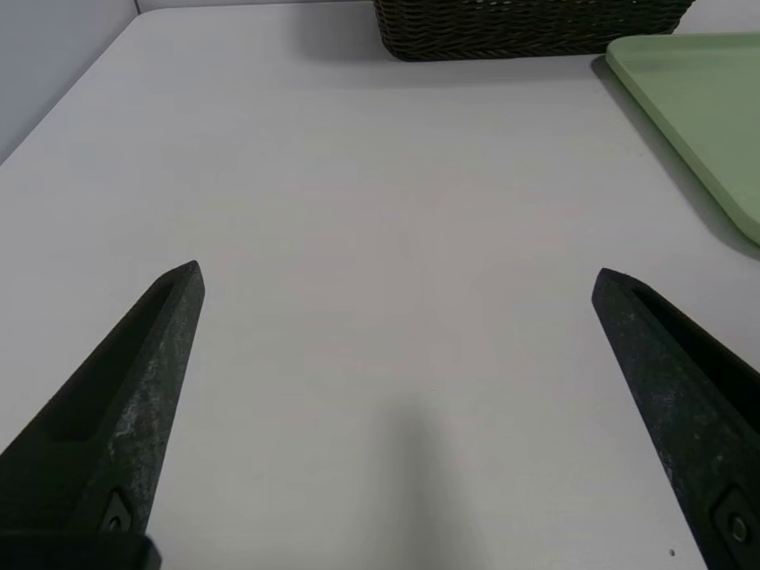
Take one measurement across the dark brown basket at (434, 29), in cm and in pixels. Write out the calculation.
Physical size ≈ 23.0 cm
Edge pixels: (380, 30), (673, 30)
Size in the image = 673 - 380 = 293 px
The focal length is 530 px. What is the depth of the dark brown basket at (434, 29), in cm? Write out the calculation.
Depth = focal length × physical size / size in the image = 530 × 23.0 / 293 = 41.6 cm
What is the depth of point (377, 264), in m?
0.266
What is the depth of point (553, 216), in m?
0.285
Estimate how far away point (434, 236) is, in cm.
27.9
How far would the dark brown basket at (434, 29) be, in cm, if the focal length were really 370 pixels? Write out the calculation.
Depth = focal length × physical size / size in the image = 370 × 23.0 / 293 = 29.0 cm
